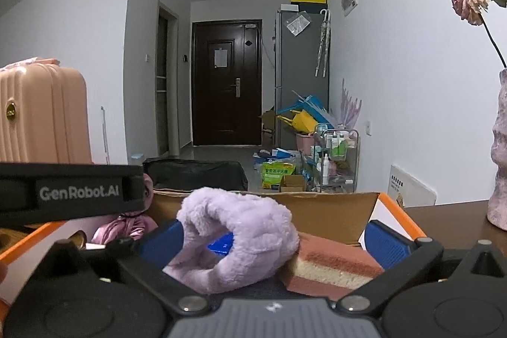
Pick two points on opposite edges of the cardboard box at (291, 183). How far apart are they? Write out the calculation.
True size ≈ 18.8 cm
Endpoints: (280, 183), (306, 183)
Size in the image = 306 - 280 = 26 px
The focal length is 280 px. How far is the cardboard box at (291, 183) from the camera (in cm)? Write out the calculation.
Depth = focal length * true size / size in the image = 280 * 18.8 / 26 = 202.5 cm
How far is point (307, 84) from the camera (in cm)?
271.7
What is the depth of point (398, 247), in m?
0.100
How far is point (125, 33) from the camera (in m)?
2.108
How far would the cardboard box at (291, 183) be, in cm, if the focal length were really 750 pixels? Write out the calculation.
Depth = focal length * true size / size in the image = 750 * 18.8 / 26 = 542.3 cm
